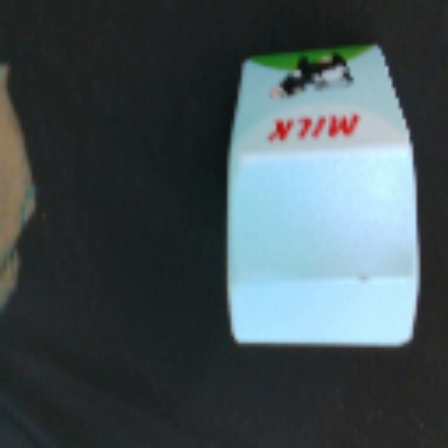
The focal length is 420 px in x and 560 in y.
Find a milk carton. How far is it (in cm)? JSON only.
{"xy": [323, 194], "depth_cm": 11.9}
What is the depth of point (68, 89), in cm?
15.0
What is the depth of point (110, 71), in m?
0.15
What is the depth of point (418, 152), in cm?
17.3
